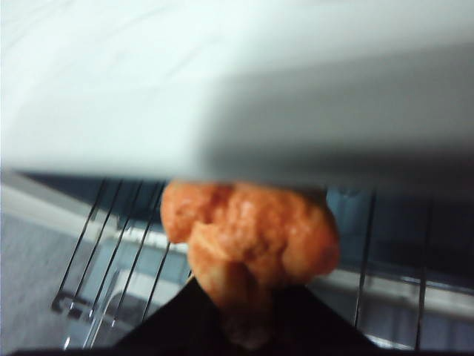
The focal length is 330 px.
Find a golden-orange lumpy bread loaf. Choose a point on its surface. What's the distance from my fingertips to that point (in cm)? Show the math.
Where the fingertips would meet: at (245, 257), depth: about 12.3 cm
Golden-orange lumpy bread loaf: at (257, 239), depth: about 7.9 cm
Ahead = object depth - fingertip depth = 7.9 - 12.3 = -4.4 cm
Right of the fingertips: about 0.2 cm
Down from the fingertips: about -1.5 cm
Straight-line distance = sqrt(ahead^2 + right^2 + down^2) = sqrt((-4.4)^2 + 0.2^2 + (-1.5)^2) = 4.7 cm
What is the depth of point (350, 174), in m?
0.077
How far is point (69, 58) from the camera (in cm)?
11.4
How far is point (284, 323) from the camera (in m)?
0.078
